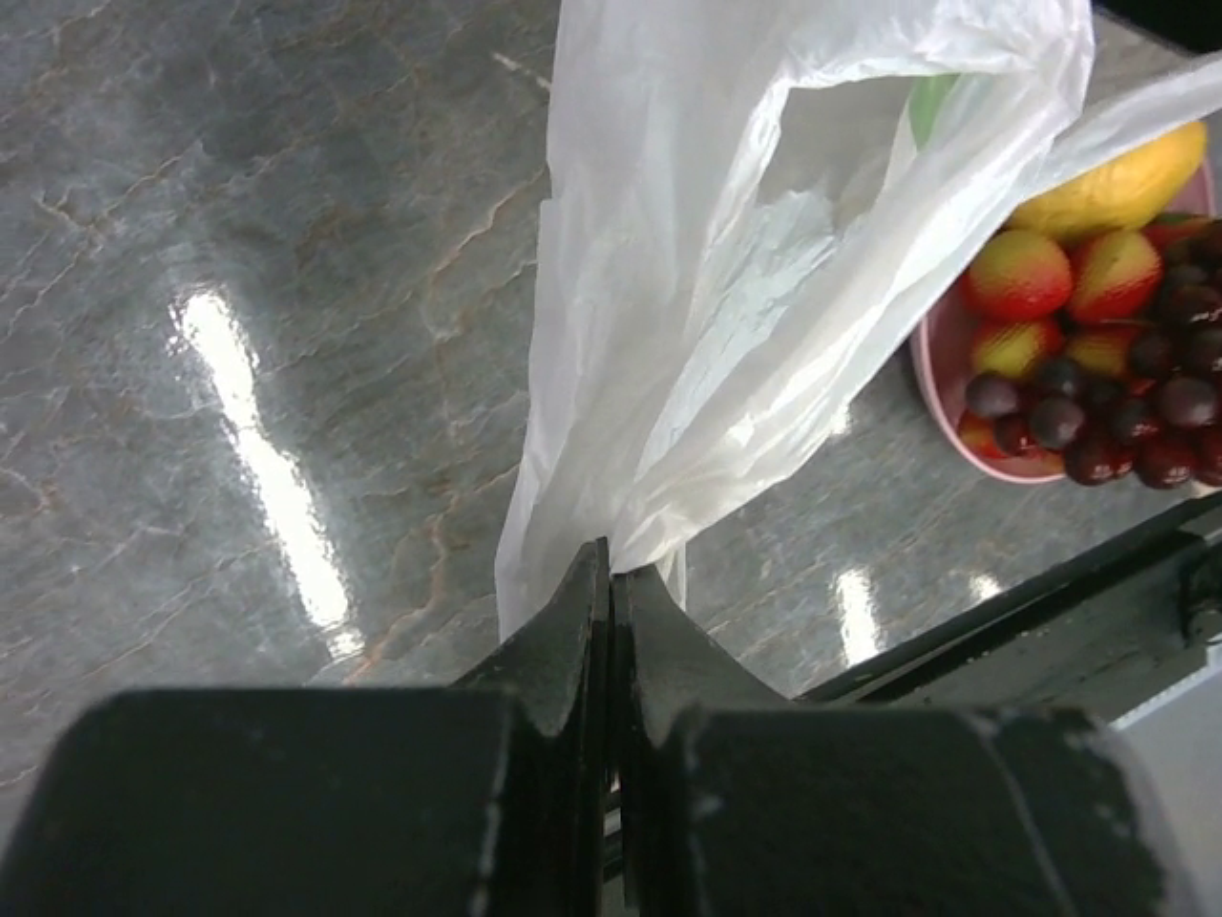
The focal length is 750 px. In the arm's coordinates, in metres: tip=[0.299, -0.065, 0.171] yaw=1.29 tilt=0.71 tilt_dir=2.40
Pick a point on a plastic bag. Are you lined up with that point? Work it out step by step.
Plastic bag: pixel (715, 272)
Where the gripper would land, going straight down: (472, 412)
Offset right in the image ≈ 0.016 m
Offset up in the image ≈ 0.055 m
Image right, in the arm's axes = (cos(yaw), sin(yaw)) = (cos(1.29), sin(1.29)) = (0.277, 0.961)
Image up, in the arm's axes = (-sin(yaw), cos(yaw)) = (-0.961, 0.277)
Move = offset right * image right + offset up * image up = 0.016 * (0.277, 0.961) + 0.055 * (-0.961, 0.277) = (-0.048, 0.031) m
Target = tip + move = (0.299, -0.065) + (-0.048, 0.031) = (0.251, -0.034) m
Length of the move = sqrt((-0.048)^2 + 0.031^2) = 0.057 m
Lined up (within 0.02 m)? 0.057 >= 0.02, so no
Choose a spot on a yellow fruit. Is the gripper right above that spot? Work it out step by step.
Yellow fruit: pixel (1131, 190)
Where the gripper would land, going straight down: (472, 412)
Offset right in the image ≈ 0.258 m
Offset up in the image ≈ 0.085 m
Image right, in the arm's axes = (cos(yaw), sin(yaw)) = (cos(1.29), sin(1.29)) = (0.277, 0.961)
Image up, in the arm's axes = (-sin(yaw), cos(yaw)) = (-0.961, 0.277)
Move = offset right * image right + offset up * image up = 0.258 * (0.277, 0.961) + 0.085 * (-0.961, 0.277) = (-0.010, 0.271) m
Target = tip + move = (0.299, -0.065) + (-0.010, 0.271) = (0.289, 0.206) m
Length of the move = sqrt((-0.010)^2 + 0.271^2) = 0.271 m
Lined up (within 0.02 m)? 0.271 >= 0.02, so no
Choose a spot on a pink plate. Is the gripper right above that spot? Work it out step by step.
Pink plate: pixel (940, 344)
Where the gripper would land, going straight down: (472, 412)
Offset right in the image ≈ 0.222 m
Offset up in the image ≈ 0.019 m
Image right, in the arm's axes = (cos(yaw), sin(yaw)) = (cos(1.29), sin(1.29)) = (0.277, 0.961)
Image up, in the arm's axes = (-sin(yaw), cos(yaw)) = (-0.961, 0.277)
Move = offset right * image right + offset up * image up = 0.222 * (0.277, 0.961) + 0.019 * (-0.961, 0.277) = (0.043, 0.219) m
Target = tip + move = (0.299, -0.065) + (0.043, 0.219) = (0.342, 0.154) m
Length of the move = sqrt(0.043^2 + 0.219^2) = 0.223 m
Lined up (within 0.02 m)? 0.223 >= 0.02, so no
